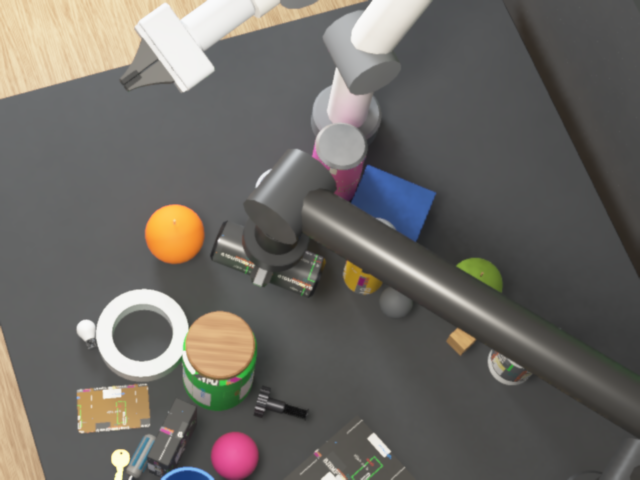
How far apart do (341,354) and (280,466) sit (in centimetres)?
16.3

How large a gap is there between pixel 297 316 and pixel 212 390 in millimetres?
192

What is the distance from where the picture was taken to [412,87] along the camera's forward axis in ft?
5.562

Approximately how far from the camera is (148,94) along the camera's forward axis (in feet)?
5.417

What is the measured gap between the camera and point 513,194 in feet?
5.401

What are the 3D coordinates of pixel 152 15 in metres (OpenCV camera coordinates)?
(-0.180, -0.241, 1.303)

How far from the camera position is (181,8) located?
96.96 inches

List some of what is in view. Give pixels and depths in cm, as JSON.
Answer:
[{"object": "ball", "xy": [234, 456], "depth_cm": 141.7}]

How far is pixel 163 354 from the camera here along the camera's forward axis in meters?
1.489

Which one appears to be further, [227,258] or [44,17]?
[44,17]

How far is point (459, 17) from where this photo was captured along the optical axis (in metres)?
1.747

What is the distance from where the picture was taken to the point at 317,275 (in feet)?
4.770

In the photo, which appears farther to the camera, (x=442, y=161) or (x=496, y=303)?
(x=442, y=161)

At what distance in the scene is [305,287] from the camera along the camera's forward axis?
1458mm

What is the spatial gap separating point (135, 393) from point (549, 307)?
546 millimetres

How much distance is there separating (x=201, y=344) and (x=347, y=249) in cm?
24.2

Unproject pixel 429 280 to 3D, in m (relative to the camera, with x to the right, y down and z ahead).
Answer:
(0.109, 0.040, 1.204)

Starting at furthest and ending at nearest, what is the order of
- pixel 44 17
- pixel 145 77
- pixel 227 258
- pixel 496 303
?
pixel 44 17
pixel 227 258
pixel 145 77
pixel 496 303
